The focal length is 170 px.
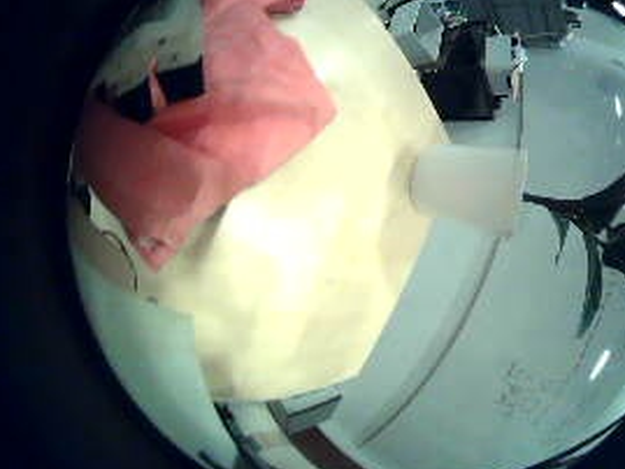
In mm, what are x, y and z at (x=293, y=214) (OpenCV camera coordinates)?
(-24, -24, 227)

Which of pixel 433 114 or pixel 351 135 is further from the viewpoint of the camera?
pixel 433 114

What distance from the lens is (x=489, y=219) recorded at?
0.178 m

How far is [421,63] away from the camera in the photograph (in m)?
0.580

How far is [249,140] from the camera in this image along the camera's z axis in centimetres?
14.6

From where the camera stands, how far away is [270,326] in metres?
0.272

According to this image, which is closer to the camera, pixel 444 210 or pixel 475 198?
pixel 475 198

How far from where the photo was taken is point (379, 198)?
0.914ft

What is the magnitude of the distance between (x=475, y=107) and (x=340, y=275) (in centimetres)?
117.4

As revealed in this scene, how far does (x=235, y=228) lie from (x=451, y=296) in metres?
0.891

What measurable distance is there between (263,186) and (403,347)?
103.2cm

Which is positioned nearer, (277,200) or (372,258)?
(277,200)

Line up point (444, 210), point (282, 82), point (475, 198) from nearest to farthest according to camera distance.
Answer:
point (282, 82)
point (475, 198)
point (444, 210)

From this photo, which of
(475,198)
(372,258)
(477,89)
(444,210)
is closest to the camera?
(475,198)

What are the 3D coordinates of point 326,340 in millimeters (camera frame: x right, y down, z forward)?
(14, 219, 348)

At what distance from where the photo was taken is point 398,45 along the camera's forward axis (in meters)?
0.539

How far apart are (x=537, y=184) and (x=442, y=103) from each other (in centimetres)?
76.4

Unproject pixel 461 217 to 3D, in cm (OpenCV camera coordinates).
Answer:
(25.2, -2.2, 22.6)

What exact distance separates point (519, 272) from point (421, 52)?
128.5 centimetres

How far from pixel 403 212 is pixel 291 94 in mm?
294

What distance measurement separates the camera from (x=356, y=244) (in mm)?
292

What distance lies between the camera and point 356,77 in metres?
0.179

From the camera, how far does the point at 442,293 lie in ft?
2.210
